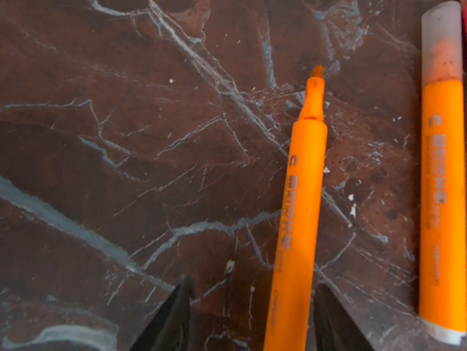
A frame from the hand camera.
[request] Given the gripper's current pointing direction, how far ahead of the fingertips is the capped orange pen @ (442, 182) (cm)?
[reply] 2.8 cm
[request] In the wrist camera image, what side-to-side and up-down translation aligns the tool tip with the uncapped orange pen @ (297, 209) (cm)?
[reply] 1.9 cm right and 2.2 cm up
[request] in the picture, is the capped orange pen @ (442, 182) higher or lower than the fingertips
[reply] higher
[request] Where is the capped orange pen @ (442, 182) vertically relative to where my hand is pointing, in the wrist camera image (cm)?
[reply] 2.9 cm up
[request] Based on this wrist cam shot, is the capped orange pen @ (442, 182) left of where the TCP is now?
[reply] nope
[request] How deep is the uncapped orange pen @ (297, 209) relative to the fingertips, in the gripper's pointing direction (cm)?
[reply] 2.2 cm
